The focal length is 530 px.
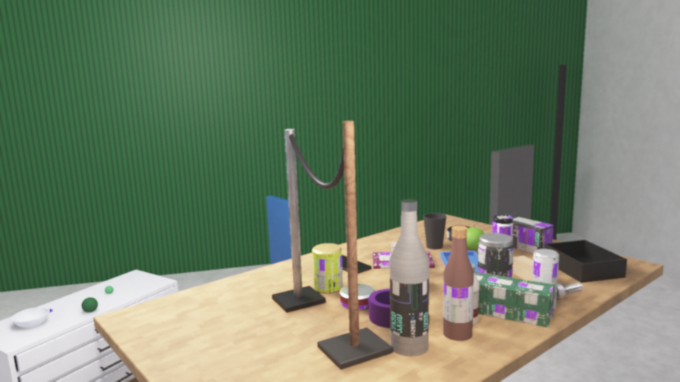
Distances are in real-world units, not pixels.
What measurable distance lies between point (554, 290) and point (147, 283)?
2.004 meters

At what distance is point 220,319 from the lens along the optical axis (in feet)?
3.956

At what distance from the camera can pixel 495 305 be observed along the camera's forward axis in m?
1.164

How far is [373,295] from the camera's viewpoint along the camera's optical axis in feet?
3.900

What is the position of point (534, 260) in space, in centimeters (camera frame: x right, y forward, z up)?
(43.5, 118.3, -15.5)

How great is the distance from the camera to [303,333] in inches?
44.47

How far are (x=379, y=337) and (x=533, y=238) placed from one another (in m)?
0.705

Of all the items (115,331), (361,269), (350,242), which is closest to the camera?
(350,242)

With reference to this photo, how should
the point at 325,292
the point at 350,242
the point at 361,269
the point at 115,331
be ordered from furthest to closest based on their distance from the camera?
the point at 361,269 → the point at 325,292 → the point at 115,331 → the point at 350,242

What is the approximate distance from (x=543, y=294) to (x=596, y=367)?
1782mm

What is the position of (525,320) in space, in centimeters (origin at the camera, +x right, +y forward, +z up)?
(39.9, 113.8, -27.8)

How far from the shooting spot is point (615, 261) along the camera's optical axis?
4.419 ft

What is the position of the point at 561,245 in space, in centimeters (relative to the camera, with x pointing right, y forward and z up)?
(62.7, 149.9, -15.6)

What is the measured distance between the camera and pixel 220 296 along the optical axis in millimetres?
1330

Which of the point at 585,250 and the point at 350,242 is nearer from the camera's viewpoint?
the point at 350,242

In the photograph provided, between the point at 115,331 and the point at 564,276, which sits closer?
the point at 115,331

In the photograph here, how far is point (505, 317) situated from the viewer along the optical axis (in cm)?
115.9

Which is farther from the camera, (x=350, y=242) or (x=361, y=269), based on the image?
(x=361, y=269)

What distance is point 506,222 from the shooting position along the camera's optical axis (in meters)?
1.541

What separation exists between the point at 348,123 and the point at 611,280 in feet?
2.842

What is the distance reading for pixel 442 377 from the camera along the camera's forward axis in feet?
3.115

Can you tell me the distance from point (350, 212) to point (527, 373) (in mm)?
1966

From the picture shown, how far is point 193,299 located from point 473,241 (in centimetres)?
81.6
